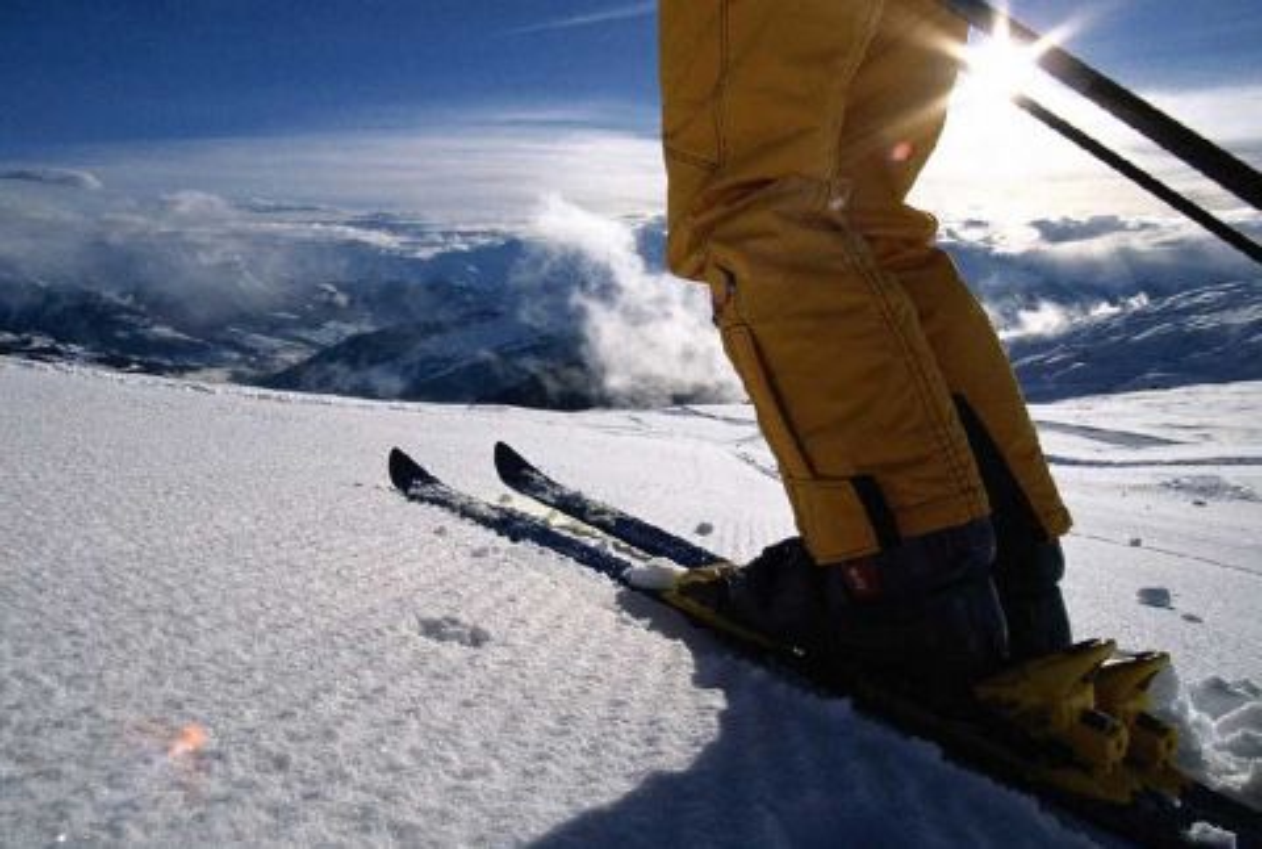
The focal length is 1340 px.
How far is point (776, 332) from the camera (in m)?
1.174
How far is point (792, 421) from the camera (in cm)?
118.2
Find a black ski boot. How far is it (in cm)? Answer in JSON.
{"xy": [868, 605], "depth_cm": 120.6}
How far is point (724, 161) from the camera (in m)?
1.228
